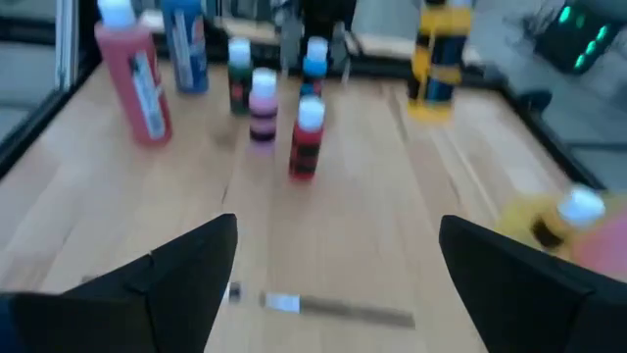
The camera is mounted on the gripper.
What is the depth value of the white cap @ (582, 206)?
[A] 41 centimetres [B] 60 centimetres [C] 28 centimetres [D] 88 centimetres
[C] 28 centimetres
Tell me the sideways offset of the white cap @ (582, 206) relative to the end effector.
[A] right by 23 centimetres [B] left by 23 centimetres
[A] right by 23 centimetres
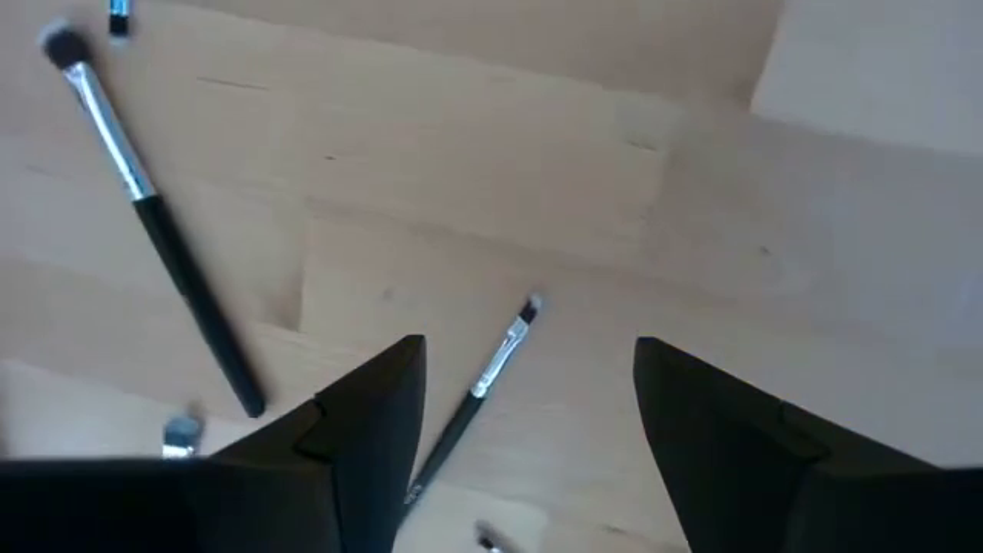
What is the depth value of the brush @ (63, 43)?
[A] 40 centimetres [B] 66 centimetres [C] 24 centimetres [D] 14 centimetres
[D] 14 centimetres
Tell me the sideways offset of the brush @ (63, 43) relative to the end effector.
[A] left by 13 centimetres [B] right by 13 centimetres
[A] left by 13 centimetres
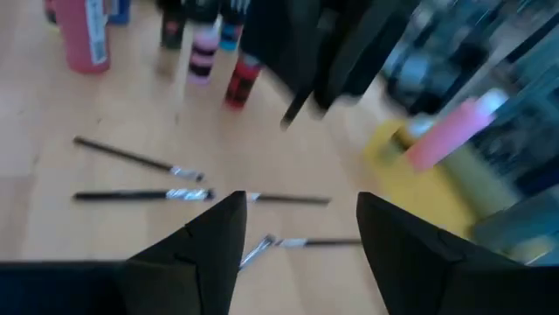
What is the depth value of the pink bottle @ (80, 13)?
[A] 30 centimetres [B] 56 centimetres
[A] 30 centimetres
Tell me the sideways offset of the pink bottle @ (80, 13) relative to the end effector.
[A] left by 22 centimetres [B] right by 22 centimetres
[A] left by 22 centimetres
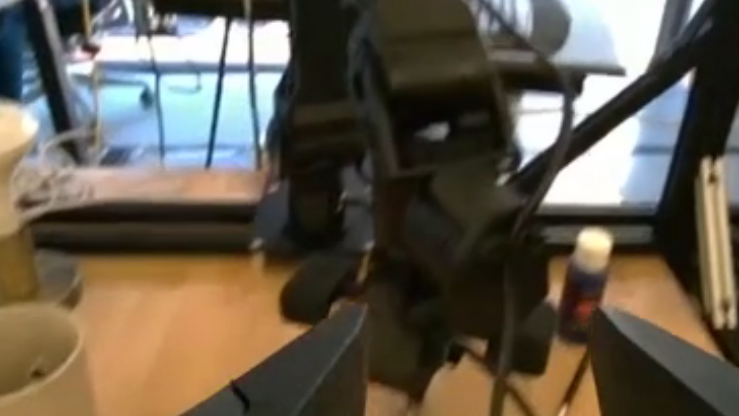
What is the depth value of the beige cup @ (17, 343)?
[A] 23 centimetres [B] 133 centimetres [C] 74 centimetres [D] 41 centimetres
[D] 41 centimetres
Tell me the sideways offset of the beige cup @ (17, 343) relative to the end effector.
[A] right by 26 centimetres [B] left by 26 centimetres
[B] left by 26 centimetres
